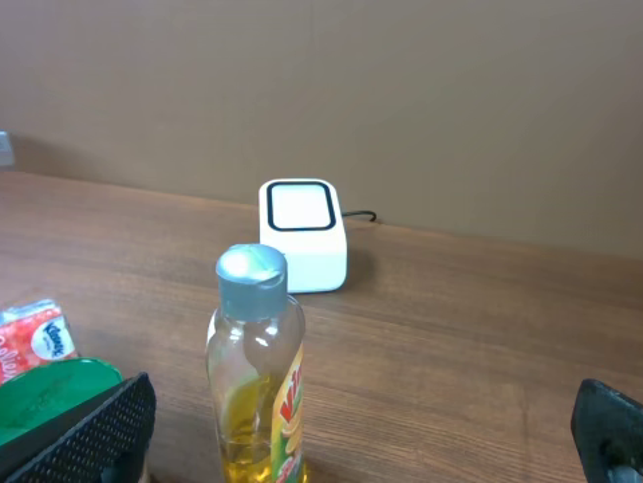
If the red packet located at 12,341 is struck on the side facing toward the yellow bottle located at 259,324, which way does it get knocked from the camera's view, left or right? Answer in JSON.
Answer: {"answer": "left"}
Would a block dropped immediately to the image-right of the yellow bottle located at 259,324 crowd the space between the yellow bottle located at 259,324 and the red packet located at 12,341? Answer in JSON.
Answer: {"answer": "no"}
